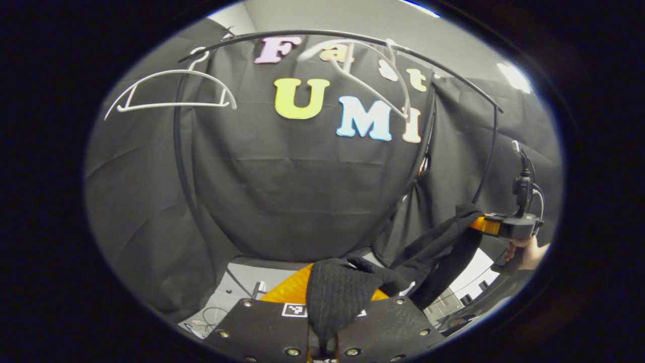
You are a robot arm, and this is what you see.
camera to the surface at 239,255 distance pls around 113.1cm
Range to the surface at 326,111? around 87.7cm
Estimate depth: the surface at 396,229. around 119.1cm
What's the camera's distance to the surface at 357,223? around 110.9cm
